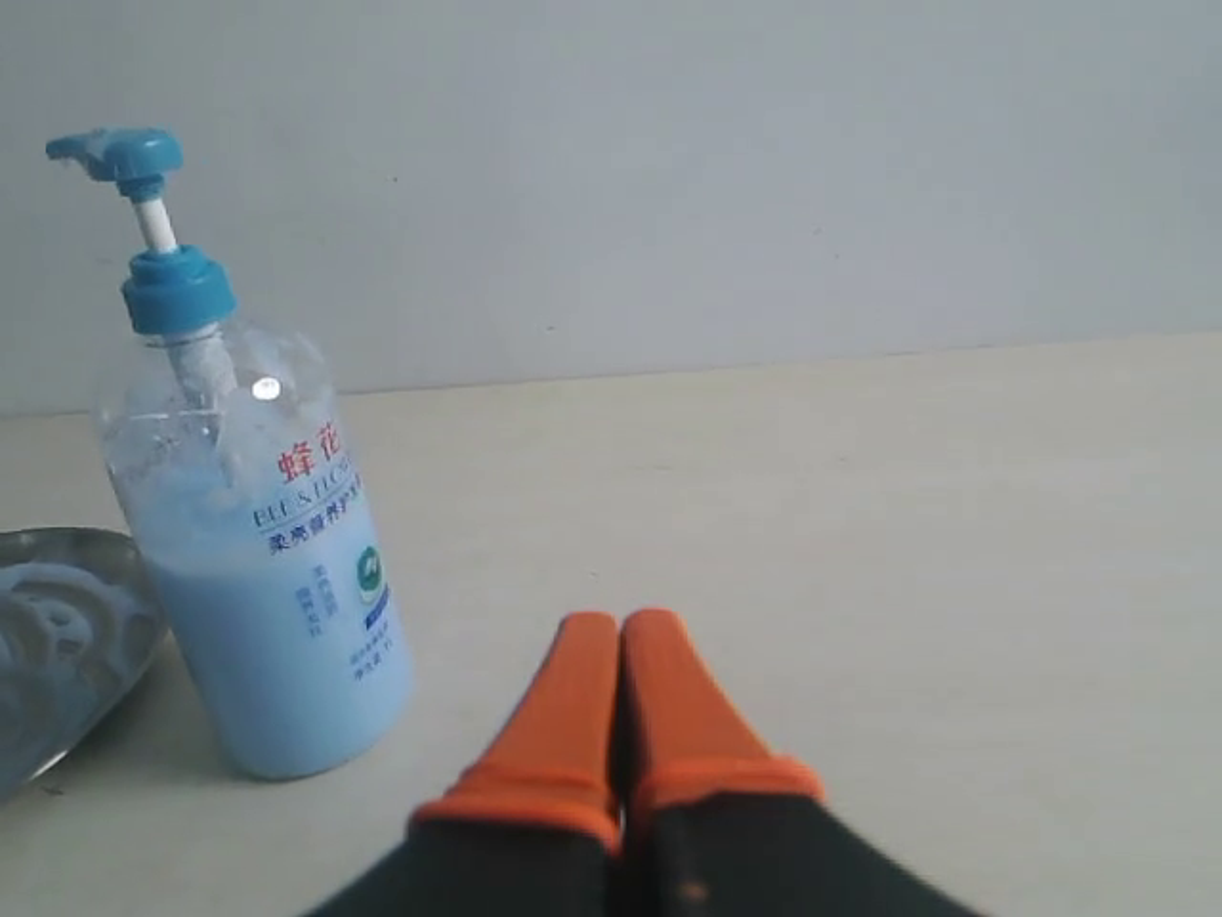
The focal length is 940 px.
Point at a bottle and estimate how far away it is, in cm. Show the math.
Position in the image: (266, 554)
Edges: (130, 128), (322, 770)
Apparent size = √((322 - 130)² + (770 - 128)²) = 670 px
True size ≈ 26.4 cm
Depth = focal length × true size / apparent size = 940 × 26.4 / 670 = 37.0 cm
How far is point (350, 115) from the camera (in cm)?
64.7
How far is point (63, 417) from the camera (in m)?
0.778
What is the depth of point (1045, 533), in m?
0.498
